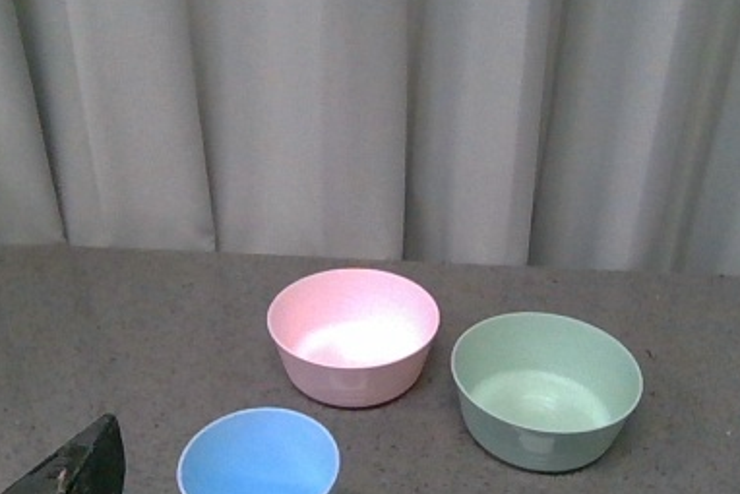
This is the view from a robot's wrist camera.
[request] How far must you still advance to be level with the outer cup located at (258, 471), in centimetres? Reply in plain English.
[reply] Looking down the gripper's axis, the fingertips are behind the outer cup located at (258, 471) by 22 centimeters.
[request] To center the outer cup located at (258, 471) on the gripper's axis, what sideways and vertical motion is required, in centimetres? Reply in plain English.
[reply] The horizontal and vertical correction to target the outer cup located at (258, 471) is 6 centimeters left and 23 centimeters down.
